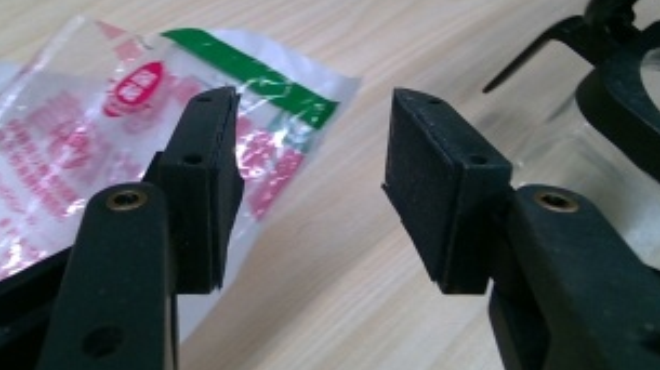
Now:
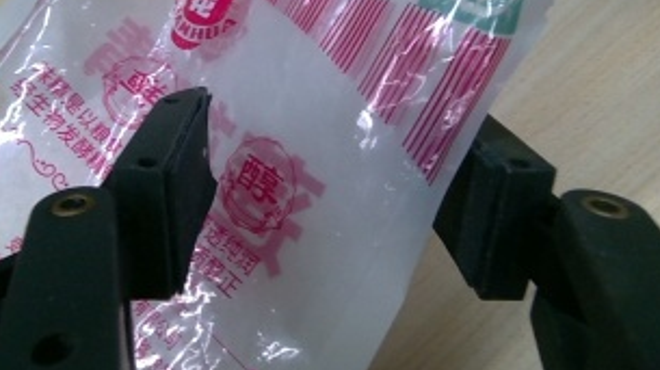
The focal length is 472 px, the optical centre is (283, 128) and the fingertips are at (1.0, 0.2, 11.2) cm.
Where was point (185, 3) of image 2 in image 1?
[115, 87]
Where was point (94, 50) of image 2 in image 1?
[46, 113]
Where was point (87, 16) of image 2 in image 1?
[46, 91]
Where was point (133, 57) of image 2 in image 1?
[73, 121]
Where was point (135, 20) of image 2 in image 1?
[75, 94]
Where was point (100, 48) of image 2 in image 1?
[50, 112]
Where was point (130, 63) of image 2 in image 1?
[71, 125]
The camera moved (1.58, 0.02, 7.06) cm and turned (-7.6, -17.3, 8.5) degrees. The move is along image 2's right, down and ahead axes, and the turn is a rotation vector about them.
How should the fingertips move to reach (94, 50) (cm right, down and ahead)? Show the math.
In image 1: (46, 113)
Lens distortion: small
With the camera's turn undone = (46, 113) rotated by (7.6, 17.3, -8.5) degrees = (200, 76)
Parallax in x = 200 - 94 = 106 px
Pixels from centre = 200 - 283 = -83 px
Depth = (focal length * move right - pixels from centre * move ahead) / parallax = (472 * 1.58 - (-83) * 7.06) / 106 = (745.76 - (-585.98)) / 106 = 1331.74 / 106 = 12.6 cm
Right of the camera = (x - centre x) * depth / focal length = (94 - 283) * 12.6 / 472 = -5.0 cm
Down from the camera = (y - centre y) * depth / focal length = (50 - 128) * 12.6 / 472 = -2.1 cm
Offset = (right, down, depth) - fingertips = (-5.0, -2.1, 12.6) - (1.0, 0.2, 11.2) = (-6.0, -2.3, 1.4) cm
Between the fingers? no
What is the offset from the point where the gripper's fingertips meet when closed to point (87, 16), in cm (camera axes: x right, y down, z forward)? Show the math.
In image 1: (46, 91)
Lens distortion: small
With the camera's turn undone = (46, 91) rotated by (7.6, 17.3, -8.5) degrees = (196, 56)
Parallax in x = 196 - 87 = 109 px
Pixels from centre = 196 - 283 = -87 px
Depth = (focal length * move right - pixels from centre * move ahead) / parallax = (472 * 1.58 - (-87) * 7.06) / 109 = (745.76 - (-614.22)) / 109 = 1359.98 / 109 = 12.5 cm
Right of the camera = (x - centre x) * depth / focal length = (87 - 283) * 12.5 / 472 = -5.2 cm
Down from the camera = (y - centre y) * depth / focal length = (16 - 128) * 12.5 / 472 = -3.0 cm
Offset = (right, down, depth) - fingertips = (-5.2, -3.0, 12.5) - (1.0, 0.2, 11.2) = (-6.2, -3.2, 1.3) cm
Between the fingers? no
